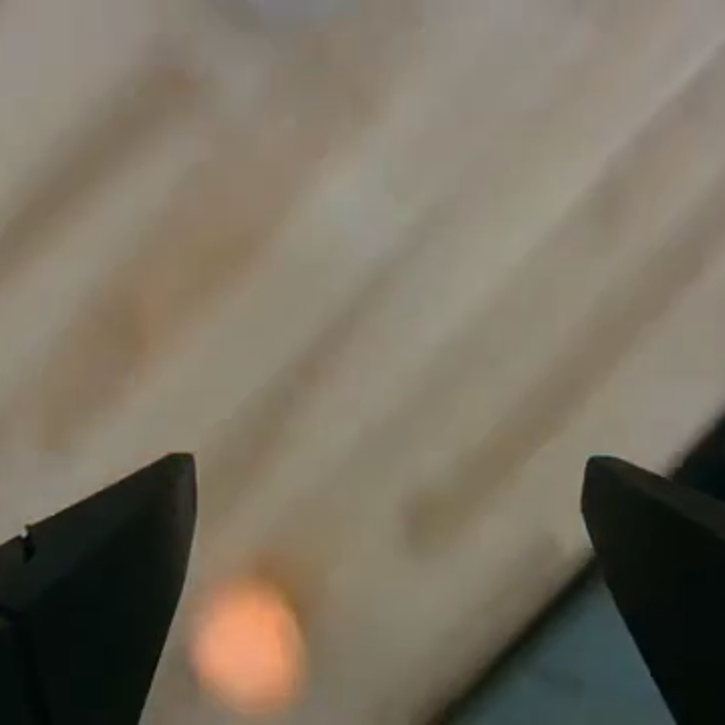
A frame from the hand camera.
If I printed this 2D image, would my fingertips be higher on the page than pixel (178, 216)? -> No.
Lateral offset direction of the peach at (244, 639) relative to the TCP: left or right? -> Left.
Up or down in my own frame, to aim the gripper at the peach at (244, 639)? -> Down.
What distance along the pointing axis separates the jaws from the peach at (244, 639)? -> Roughly 0.139 m.
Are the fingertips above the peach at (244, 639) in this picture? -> Yes.
